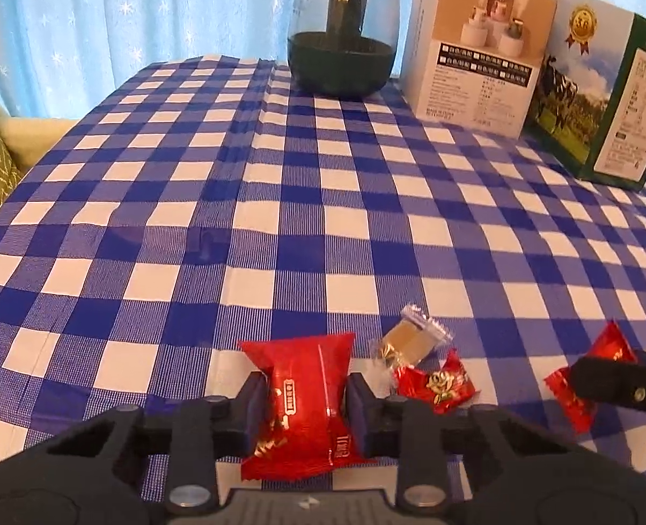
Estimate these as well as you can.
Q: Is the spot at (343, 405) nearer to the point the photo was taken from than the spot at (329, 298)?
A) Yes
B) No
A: A
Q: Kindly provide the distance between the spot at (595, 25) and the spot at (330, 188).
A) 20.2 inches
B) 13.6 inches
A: B
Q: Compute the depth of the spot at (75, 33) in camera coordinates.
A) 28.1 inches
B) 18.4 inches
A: A
